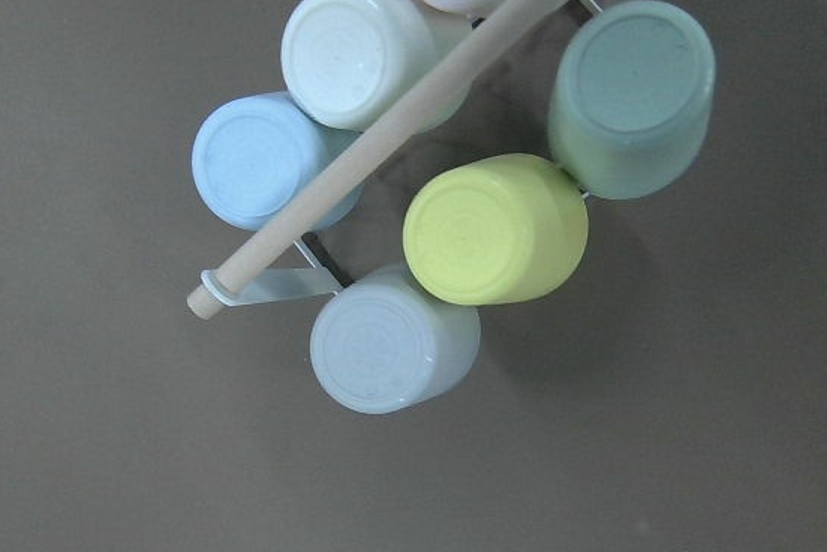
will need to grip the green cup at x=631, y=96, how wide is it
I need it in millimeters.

60 mm.

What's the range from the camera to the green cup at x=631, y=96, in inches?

10.3 in.

